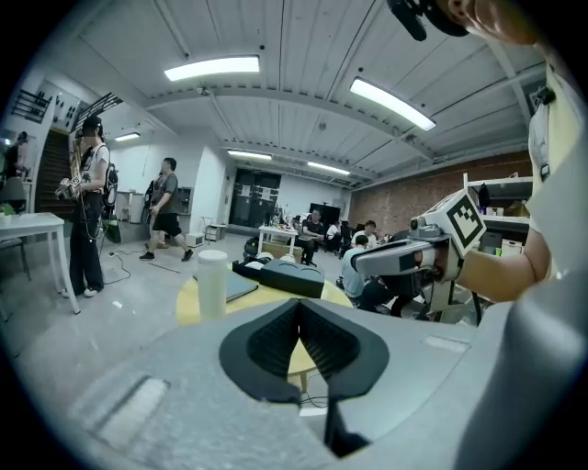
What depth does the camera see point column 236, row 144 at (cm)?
340.8 cm

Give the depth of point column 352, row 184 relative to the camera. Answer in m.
4.771 m

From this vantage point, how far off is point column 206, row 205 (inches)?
131.3 in

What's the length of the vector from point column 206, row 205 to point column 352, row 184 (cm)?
482.2 cm

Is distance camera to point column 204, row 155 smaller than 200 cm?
nope

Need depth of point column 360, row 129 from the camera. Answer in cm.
220.8 cm

